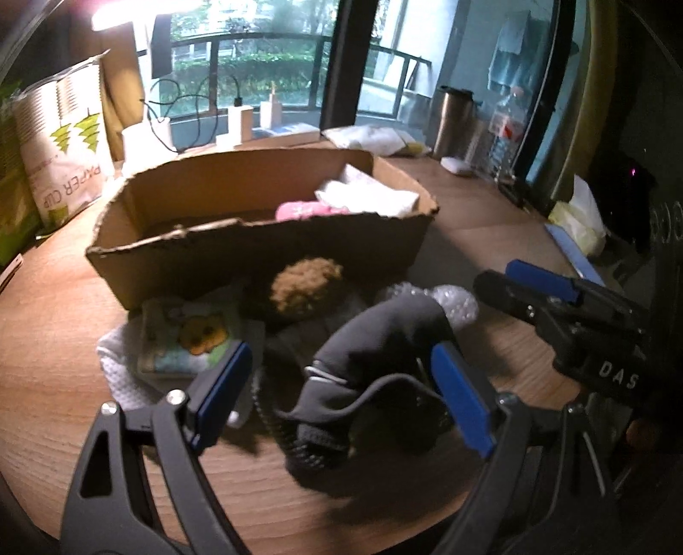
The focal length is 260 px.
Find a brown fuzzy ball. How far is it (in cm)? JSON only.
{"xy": [309, 287], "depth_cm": 12.7}
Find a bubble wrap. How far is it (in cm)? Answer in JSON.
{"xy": [459, 303], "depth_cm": 16.2}
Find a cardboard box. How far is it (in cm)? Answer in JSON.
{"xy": [221, 222], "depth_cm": 13.1}
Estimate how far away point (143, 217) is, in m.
0.208
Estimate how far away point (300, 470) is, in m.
0.107
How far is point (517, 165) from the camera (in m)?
0.843
